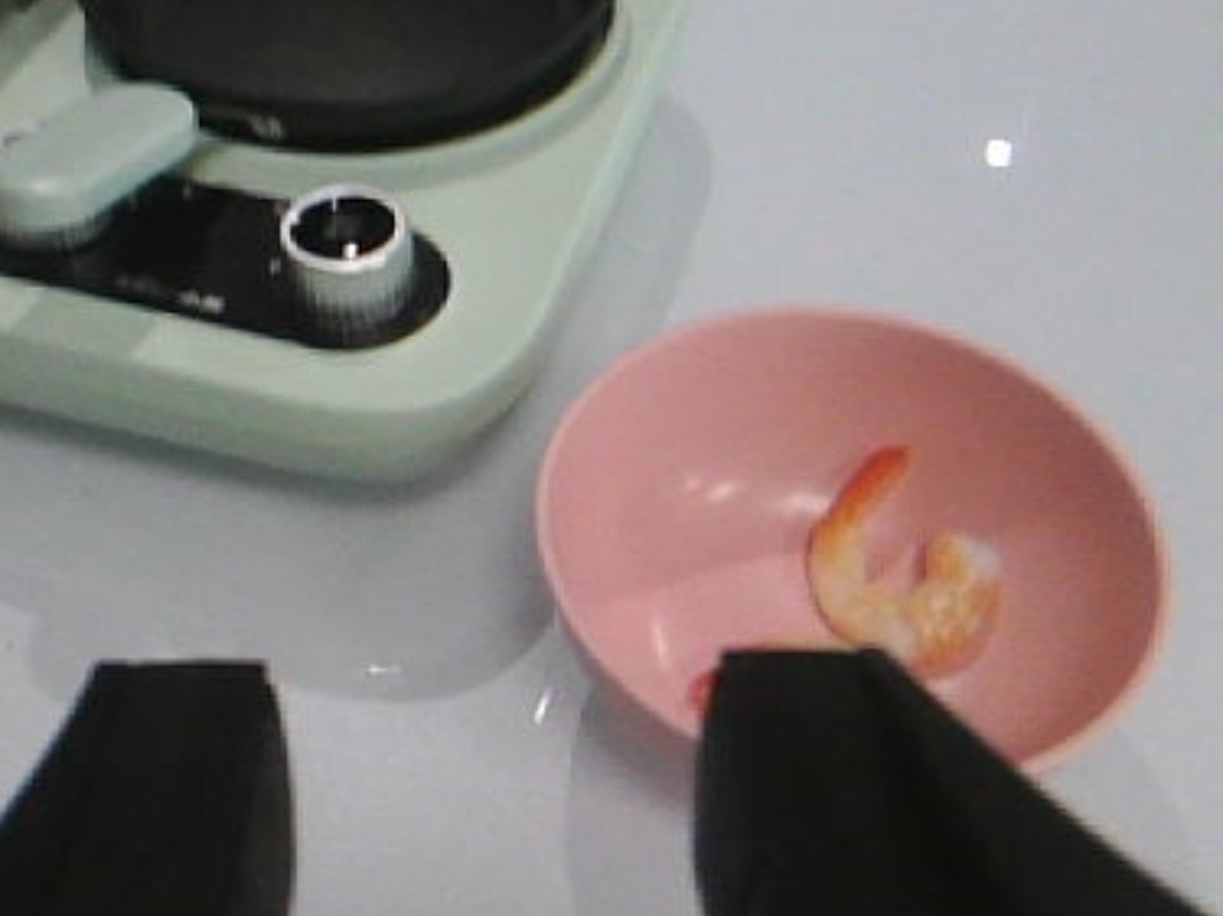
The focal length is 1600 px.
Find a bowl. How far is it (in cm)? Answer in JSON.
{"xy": [696, 467], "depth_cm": 39.6}
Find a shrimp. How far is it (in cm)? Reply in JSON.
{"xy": [927, 624], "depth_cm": 37.7}
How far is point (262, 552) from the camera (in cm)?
41.6
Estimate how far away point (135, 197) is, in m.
0.425
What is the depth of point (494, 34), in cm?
48.7
